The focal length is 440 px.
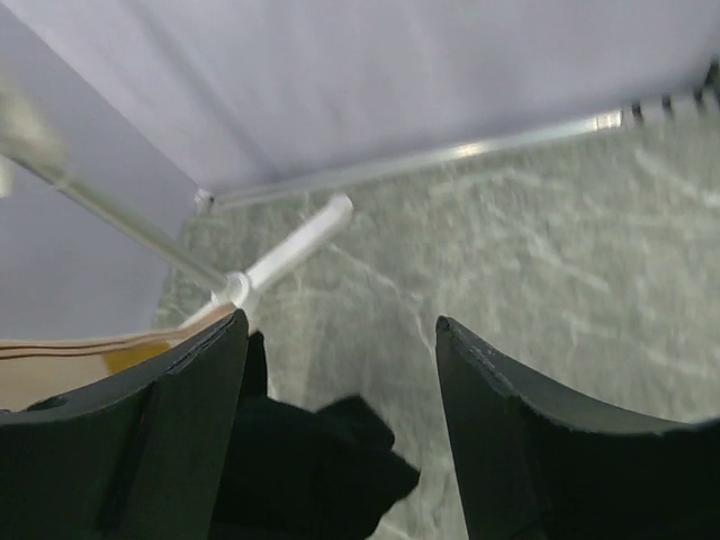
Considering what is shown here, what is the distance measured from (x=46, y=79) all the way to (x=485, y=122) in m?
0.537

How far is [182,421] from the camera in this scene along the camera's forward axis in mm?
97

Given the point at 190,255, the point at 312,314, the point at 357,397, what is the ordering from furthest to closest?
the point at 312,314 → the point at 190,255 → the point at 357,397

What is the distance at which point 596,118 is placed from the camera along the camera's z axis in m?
0.518

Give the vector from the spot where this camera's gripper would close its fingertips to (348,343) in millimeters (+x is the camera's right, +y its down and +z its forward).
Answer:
(-5, 60, 333)

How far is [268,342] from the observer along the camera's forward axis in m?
0.524

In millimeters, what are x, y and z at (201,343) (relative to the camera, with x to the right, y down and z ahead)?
(-40, 18, 114)

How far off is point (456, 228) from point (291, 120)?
265mm

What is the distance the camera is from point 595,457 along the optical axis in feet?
0.162

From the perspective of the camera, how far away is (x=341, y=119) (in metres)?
0.575

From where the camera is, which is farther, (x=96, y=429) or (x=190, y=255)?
(x=190, y=255)

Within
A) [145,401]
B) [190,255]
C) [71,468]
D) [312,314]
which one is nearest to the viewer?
[71,468]

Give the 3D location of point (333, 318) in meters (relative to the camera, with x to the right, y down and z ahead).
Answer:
(-0.028, 0.053, 0.505)

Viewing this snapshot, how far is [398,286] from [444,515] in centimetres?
22.9

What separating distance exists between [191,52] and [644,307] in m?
0.548

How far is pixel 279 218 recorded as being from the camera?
0.618 metres

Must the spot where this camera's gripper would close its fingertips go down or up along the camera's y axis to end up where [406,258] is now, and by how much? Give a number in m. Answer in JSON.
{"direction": "up", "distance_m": 0.035}

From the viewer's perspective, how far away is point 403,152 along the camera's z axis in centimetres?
61.2

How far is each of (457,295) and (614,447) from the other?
0.422 metres

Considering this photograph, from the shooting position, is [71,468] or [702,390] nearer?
[71,468]

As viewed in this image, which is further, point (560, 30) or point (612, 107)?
point (612, 107)

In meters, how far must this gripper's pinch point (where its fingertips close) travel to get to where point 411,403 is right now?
0.302

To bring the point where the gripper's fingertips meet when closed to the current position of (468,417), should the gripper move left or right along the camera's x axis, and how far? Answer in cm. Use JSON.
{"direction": "right", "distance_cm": 3.2}

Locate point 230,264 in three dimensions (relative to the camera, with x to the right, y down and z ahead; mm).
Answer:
(-178, -11, 611)

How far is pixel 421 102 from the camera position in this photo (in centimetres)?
54.2

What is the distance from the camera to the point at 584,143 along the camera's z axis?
0.493m

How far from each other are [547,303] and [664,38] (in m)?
0.307
